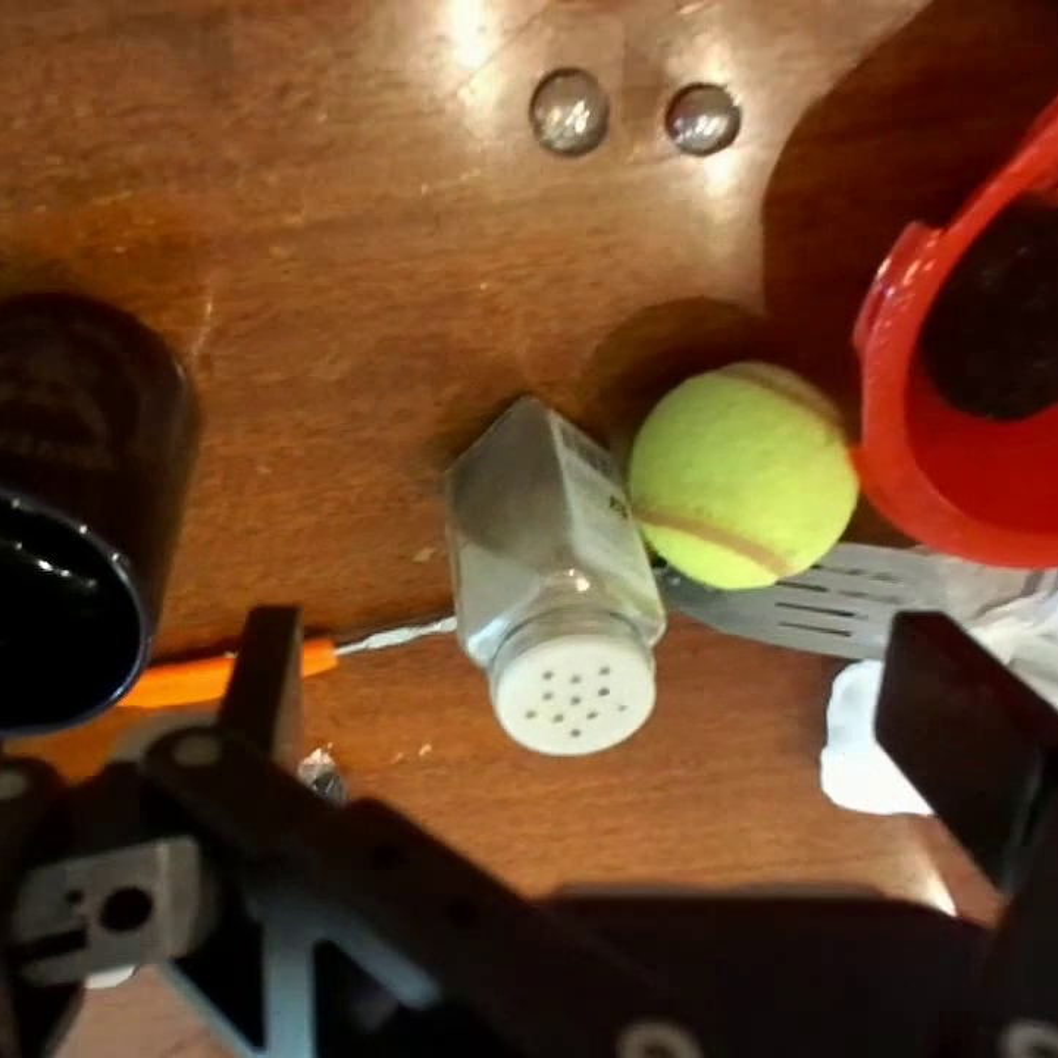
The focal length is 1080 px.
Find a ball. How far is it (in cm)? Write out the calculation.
Location: (744, 479)
Endpoints: (633, 504), (847, 450)
Size in pixels = √((847 − 633)² + (504 − 450)²) = 221 px
Actual size ≈ 5.8 cm
Distance = focal length × actual size ÷ size in pixels = 1080 × 5.8 ÷ 221 = 28.3 cm
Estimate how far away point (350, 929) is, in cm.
8.5
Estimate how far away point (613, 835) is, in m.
0.47
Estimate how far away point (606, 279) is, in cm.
31.0
